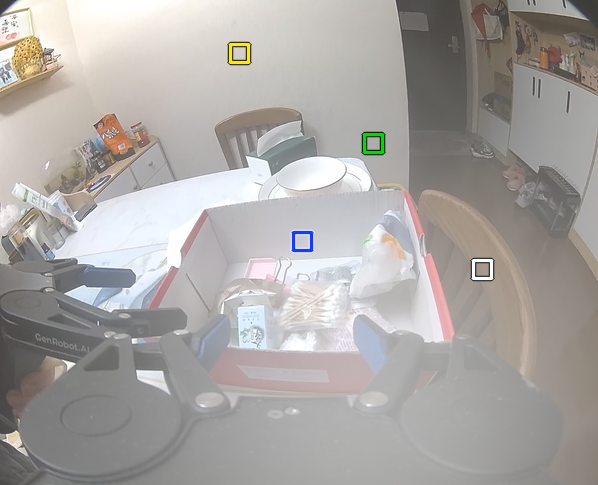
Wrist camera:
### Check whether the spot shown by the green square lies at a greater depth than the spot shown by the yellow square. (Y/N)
Y

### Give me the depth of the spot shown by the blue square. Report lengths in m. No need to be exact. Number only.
0.40

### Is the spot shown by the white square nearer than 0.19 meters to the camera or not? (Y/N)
N

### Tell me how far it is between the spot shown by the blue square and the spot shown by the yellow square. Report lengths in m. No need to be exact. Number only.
1.11

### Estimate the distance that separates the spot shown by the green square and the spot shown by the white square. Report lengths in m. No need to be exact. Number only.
1.07

